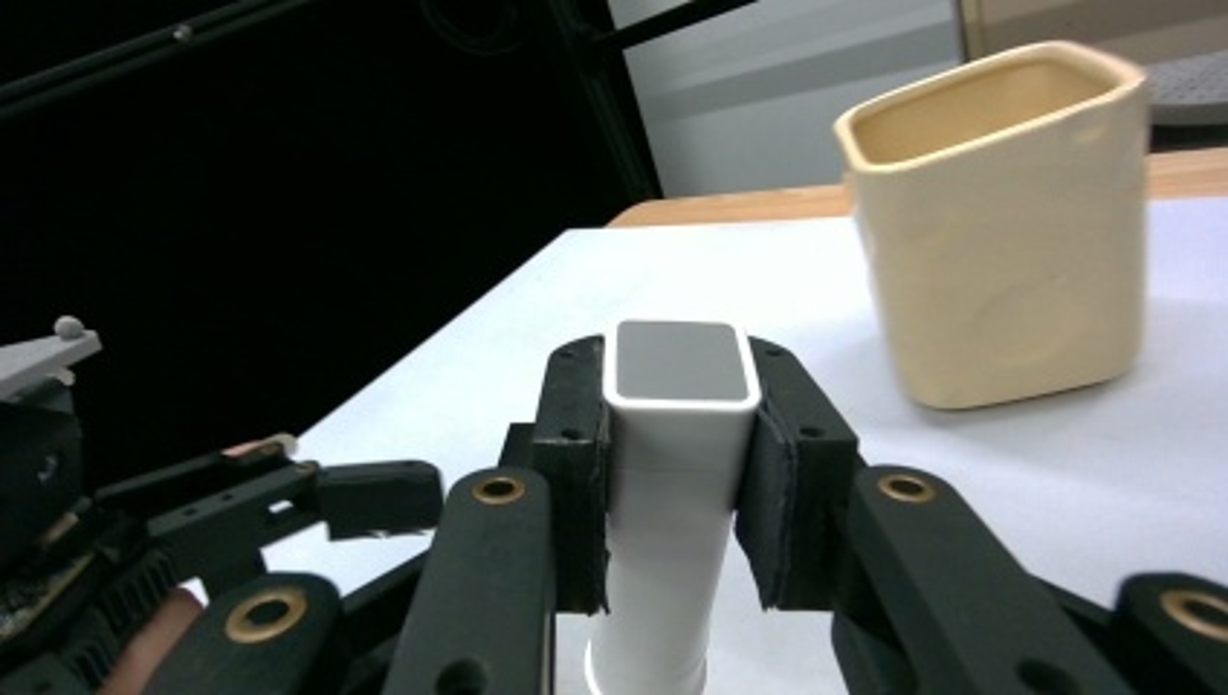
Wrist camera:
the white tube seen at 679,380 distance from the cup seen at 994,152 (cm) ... 15
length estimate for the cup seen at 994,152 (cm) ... 13
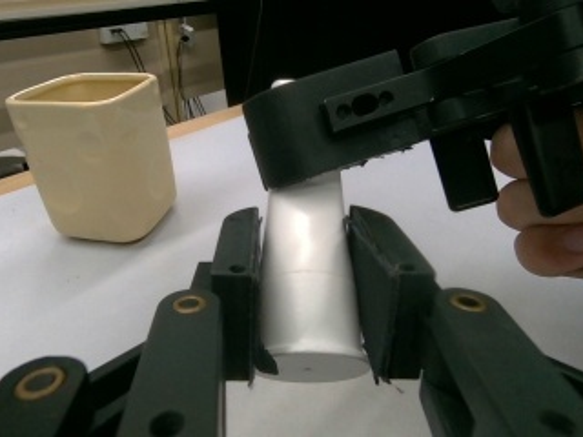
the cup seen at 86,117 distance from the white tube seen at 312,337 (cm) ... 22
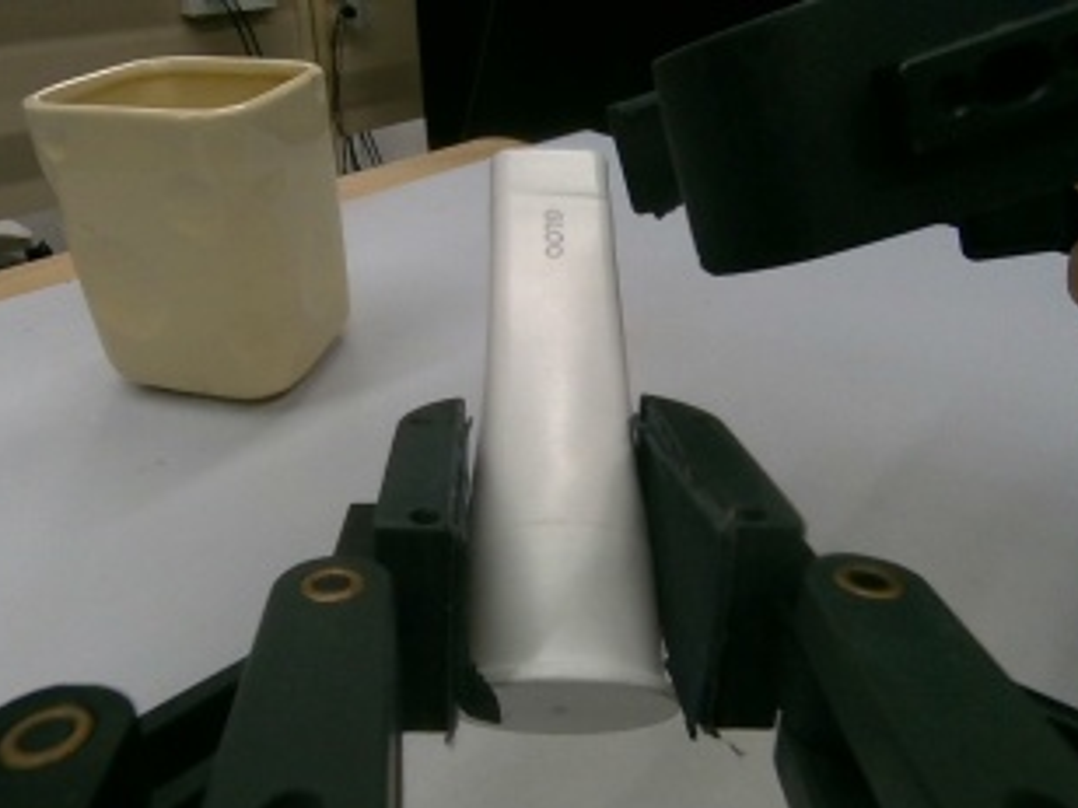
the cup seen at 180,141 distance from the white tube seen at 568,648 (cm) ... 21
